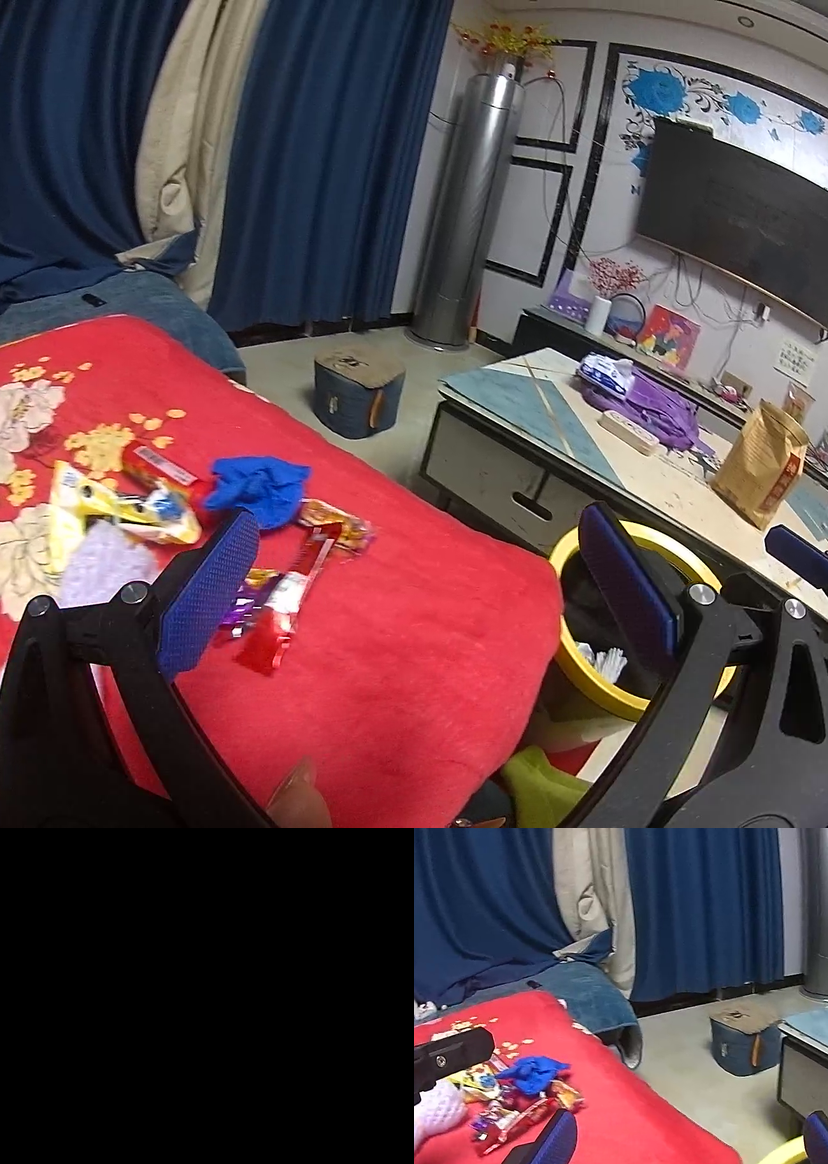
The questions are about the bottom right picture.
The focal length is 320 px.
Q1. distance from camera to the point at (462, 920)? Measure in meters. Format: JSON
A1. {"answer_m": 1.642}

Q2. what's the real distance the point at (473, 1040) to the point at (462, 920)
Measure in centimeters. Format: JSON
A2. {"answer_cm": 176.2}

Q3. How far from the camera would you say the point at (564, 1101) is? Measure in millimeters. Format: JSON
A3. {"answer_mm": 337}

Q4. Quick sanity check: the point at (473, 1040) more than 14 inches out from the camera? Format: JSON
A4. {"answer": false}

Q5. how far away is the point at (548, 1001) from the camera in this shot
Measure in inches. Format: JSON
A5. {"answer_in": 28.8}

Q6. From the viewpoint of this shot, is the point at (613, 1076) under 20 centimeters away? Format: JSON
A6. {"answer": false}

